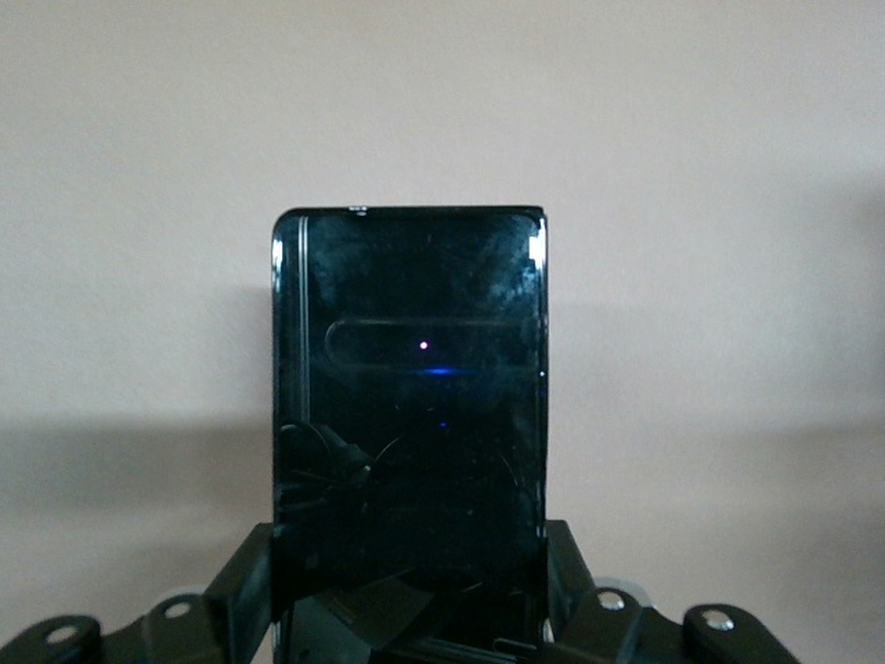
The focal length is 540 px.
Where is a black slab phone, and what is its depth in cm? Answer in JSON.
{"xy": [410, 310], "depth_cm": 13.7}
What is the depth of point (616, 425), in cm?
24.6
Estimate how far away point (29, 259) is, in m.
0.193
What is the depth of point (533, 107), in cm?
24.7
